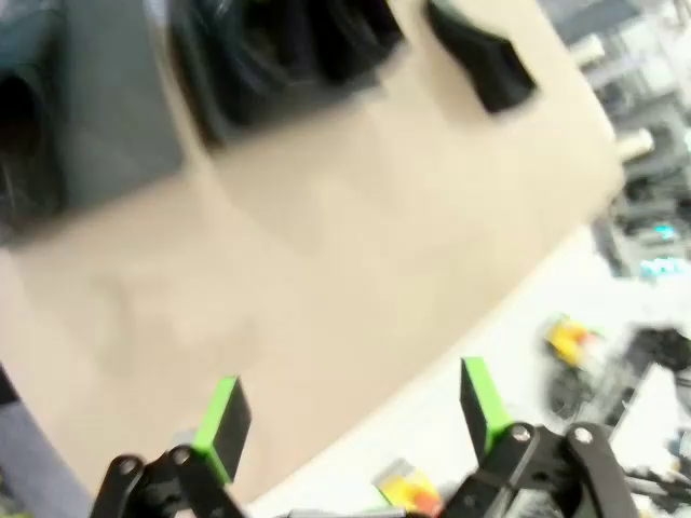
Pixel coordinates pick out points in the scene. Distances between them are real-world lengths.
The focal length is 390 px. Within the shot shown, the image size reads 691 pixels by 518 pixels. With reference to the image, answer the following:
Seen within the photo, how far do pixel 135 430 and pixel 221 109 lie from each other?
346 mm

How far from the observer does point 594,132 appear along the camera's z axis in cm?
75.4

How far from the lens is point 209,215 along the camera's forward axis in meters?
0.408

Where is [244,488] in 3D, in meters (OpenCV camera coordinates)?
(-0.119, 0.259, 0.395)

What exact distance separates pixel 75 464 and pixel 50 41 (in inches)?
17.07

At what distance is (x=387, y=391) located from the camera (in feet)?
1.579

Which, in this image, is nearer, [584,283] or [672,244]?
[584,283]

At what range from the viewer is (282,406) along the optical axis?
1.392 ft

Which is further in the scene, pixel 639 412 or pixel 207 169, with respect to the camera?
pixel 639 412

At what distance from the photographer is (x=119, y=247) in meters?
0.364

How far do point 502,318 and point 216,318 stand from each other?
1.910 feet

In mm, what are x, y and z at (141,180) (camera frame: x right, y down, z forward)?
(-190, -79, 324)

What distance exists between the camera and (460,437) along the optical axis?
2.296 ft

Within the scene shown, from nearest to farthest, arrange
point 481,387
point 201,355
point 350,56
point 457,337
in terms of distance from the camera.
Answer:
point 481,387
point 350,56
point 201,355
point 457,337

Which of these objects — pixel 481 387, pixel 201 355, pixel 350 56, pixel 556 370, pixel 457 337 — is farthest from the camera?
pixel 556 370

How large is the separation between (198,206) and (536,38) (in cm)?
79.1

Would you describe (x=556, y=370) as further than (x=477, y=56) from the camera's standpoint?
Yes

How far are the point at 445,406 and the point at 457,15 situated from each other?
0.692 m

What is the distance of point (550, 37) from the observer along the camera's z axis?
0.728 meters

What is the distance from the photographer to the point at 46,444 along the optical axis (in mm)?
931

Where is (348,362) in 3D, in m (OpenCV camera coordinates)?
(0.001, 0.116, 0.462)

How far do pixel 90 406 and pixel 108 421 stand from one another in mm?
26

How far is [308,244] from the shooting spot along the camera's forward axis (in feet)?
1.485
